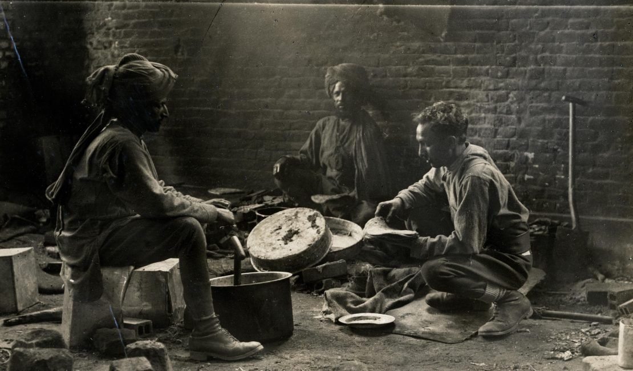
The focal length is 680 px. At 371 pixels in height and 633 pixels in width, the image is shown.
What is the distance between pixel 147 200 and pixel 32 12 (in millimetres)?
6174

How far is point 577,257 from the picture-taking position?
21.0 ft

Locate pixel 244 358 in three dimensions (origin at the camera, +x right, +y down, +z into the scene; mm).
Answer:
(-454, 1094, 4285)

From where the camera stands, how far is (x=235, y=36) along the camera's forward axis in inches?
337

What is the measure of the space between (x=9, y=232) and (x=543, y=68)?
617cm

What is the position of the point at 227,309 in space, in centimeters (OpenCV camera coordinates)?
(-58, 82, 445)

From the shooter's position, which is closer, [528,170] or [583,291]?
[583,291]

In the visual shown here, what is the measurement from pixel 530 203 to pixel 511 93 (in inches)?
46.0

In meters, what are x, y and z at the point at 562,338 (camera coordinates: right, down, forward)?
(1.69, 1.05, 4.63)

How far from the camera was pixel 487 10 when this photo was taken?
7152 millimetres

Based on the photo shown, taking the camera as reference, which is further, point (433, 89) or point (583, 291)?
point (433, 89)

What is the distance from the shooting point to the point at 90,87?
4258 mm

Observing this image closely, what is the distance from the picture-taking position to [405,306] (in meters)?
5.25

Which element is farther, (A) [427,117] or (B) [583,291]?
(B) [583,291]

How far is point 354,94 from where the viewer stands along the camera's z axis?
7617mm

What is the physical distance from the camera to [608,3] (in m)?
6.57

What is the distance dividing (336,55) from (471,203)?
13.2 feet

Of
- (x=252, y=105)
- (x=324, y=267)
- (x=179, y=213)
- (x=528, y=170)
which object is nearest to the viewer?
(x=179, y=213)

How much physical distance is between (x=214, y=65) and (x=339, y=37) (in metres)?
1.77

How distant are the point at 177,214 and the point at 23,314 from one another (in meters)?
1.97

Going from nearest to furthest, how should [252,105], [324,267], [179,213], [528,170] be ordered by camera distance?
[179,213]
[324,267]
[528,170]
[252,105]

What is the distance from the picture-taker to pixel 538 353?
4.36m

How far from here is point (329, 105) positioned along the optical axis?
27.0ft
